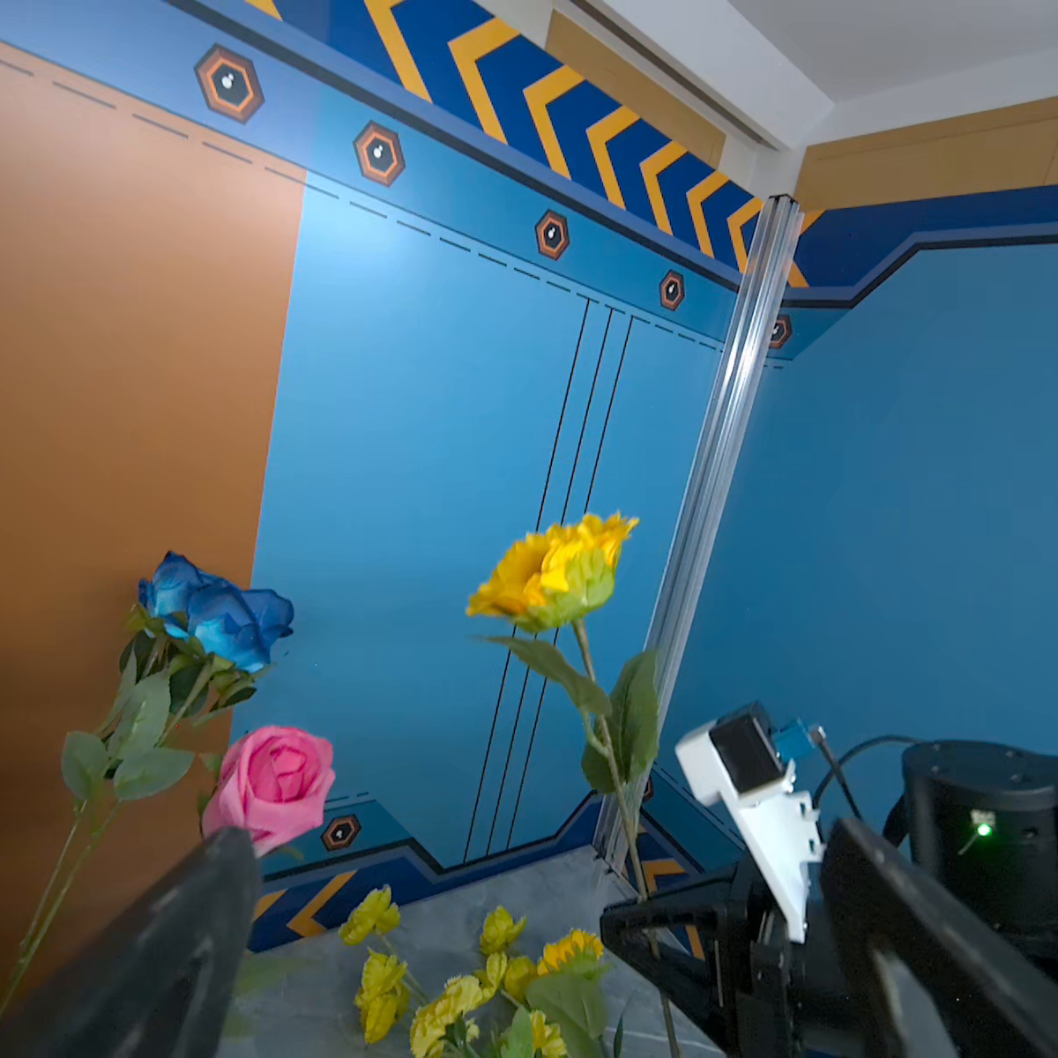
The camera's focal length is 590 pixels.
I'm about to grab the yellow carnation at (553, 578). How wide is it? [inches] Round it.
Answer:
2 inches
